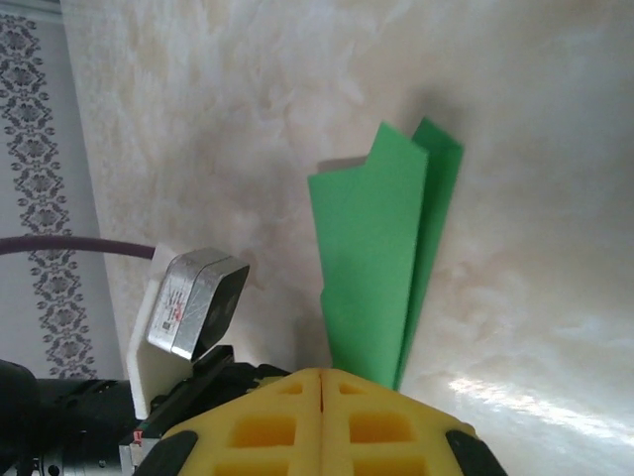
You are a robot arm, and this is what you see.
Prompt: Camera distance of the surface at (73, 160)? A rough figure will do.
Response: 69 cm

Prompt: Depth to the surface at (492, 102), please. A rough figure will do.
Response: 12 cm

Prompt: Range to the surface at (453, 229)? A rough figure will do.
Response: 14 cm

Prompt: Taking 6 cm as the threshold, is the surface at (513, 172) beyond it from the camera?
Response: yes

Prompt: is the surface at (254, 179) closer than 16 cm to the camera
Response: no

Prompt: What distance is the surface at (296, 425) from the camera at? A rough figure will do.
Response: 7 cm

